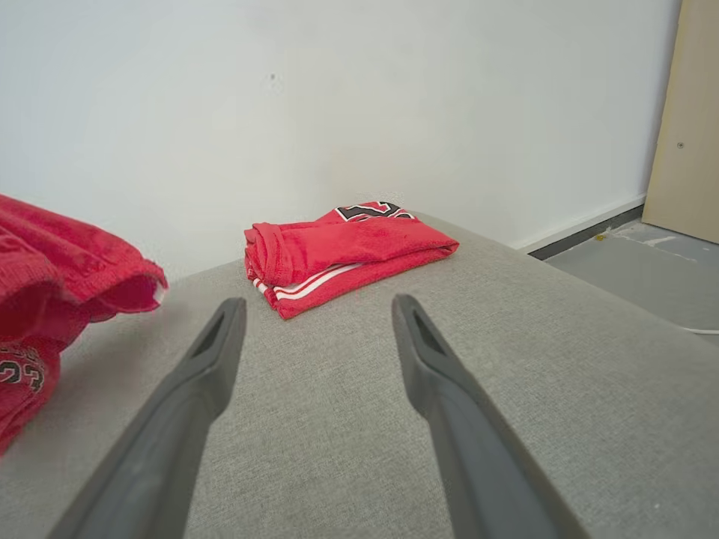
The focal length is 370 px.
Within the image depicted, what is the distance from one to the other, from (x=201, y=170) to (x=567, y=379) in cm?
54.3

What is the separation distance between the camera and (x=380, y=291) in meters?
0.34

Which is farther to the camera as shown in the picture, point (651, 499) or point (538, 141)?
point (538, 141)

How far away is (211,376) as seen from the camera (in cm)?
7.7

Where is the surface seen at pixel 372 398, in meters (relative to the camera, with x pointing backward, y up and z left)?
(-0.234, -0.084, -0.008)

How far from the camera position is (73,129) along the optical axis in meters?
0.47

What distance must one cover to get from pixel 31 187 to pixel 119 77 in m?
0.20

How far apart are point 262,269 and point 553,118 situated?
724 millimetres

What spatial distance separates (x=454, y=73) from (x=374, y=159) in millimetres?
197

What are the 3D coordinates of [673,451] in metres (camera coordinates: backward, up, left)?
(-0.183, -0.091, -0.158)

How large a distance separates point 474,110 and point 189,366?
744 millimetres

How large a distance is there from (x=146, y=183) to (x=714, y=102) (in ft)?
3.60

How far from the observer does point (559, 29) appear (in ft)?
2.35

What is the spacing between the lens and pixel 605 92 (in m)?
0.82

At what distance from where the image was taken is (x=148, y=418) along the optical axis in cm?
6.3

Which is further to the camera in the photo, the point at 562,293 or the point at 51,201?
the point at 51,201

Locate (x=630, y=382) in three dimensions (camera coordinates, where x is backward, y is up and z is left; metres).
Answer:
(-0.223, -0.068, -0.162)

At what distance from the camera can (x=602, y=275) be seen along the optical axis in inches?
34.67

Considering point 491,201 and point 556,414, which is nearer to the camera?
point 556,414

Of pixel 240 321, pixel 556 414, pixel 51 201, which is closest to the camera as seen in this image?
pixel 240 321

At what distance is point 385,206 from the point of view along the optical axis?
1.530 feet

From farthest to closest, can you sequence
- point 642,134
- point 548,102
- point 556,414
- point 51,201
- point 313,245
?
point 642,134 > point 548,102 > point 51,201 > point 313,245 > point 556,414

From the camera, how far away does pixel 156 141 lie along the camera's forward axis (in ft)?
1.71
